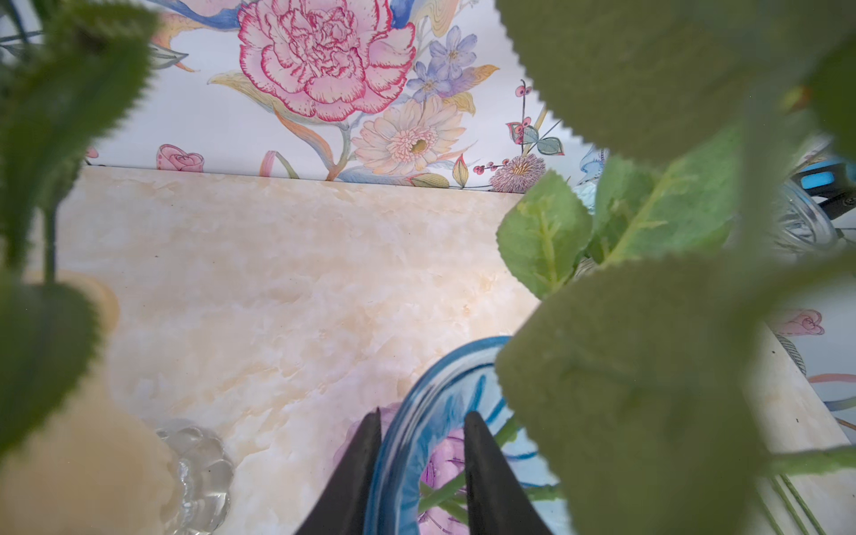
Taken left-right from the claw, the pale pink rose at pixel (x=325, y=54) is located 92 mm left.
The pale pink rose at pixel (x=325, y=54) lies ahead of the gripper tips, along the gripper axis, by 271 mm.
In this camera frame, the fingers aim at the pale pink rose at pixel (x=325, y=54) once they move up.
